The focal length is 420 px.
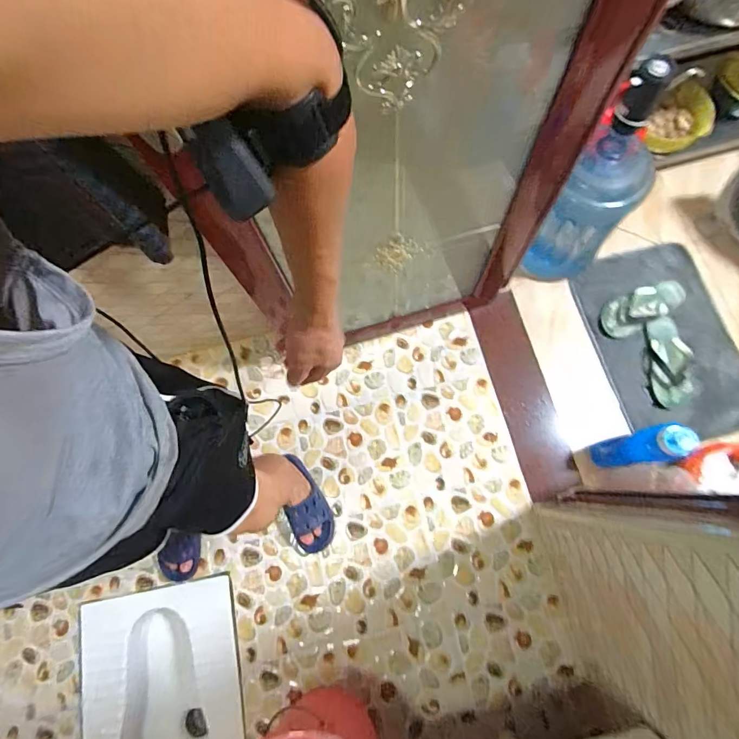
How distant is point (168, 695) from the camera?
3.808ft

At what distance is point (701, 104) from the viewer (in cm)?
125.0

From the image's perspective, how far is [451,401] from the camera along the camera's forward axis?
1.257m

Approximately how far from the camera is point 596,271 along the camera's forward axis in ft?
4.347

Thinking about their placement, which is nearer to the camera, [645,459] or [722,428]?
[645,459]

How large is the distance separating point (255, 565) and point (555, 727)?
2.768ft

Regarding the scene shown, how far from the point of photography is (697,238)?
137.8 cm

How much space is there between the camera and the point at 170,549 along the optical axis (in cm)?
112.2

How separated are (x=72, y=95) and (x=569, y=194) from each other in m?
1.137

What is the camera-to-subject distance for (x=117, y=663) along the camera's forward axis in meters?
1.107

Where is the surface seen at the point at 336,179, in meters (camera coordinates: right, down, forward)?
(-0.024, -0.138, 0.307)

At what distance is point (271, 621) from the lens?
1119 mm

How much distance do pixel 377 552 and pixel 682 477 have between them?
73.9 cm

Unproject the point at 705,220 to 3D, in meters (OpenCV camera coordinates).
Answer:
(1.093, -0.486, 1.378)

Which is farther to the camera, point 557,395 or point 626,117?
point 557,395

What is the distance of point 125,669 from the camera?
110.8cm

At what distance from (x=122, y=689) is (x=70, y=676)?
139mm

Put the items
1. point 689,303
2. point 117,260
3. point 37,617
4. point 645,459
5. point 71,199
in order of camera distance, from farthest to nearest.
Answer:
point 689,303 → point 37,617 → point 645,459 → point 117,260 → point 71,199

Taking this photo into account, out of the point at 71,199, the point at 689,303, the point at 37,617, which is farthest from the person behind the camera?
the point at 689,303

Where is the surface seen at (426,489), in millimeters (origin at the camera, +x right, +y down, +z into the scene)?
(162, 340, 1198)

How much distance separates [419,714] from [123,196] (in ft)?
4.182

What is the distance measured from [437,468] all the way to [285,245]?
98.1 cm
